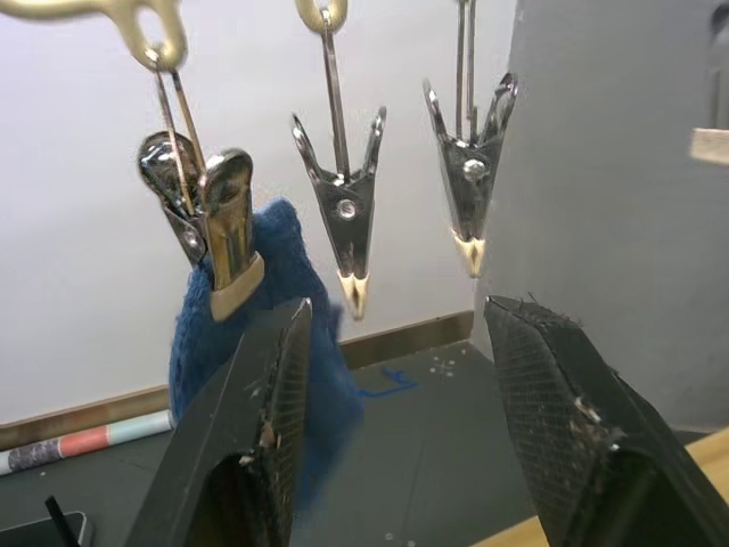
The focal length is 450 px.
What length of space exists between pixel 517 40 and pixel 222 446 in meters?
0.95

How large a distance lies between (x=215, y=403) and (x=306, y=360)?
29mm

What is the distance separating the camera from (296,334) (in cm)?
8.4

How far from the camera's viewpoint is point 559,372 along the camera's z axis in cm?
6.9

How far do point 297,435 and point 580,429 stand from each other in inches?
1.84

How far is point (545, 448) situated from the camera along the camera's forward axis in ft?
0.24

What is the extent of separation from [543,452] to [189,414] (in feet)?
0.19

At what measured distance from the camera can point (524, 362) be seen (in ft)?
0.27

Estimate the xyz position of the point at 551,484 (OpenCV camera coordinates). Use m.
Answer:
(0.032, 0.035, 0.072)

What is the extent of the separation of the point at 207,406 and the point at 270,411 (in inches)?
0.41

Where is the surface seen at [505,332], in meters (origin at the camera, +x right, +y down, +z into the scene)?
(0.031, 0.013, 0.094)

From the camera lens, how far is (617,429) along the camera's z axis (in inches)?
2.36

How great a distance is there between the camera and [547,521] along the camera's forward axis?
75 mm

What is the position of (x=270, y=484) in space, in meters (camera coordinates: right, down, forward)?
(-0.013, 0.031, 0.064)

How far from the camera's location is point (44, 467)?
3.129 ft

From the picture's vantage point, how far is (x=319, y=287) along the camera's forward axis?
168mm

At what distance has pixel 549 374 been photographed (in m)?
0.07

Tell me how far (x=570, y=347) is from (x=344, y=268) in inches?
4.80
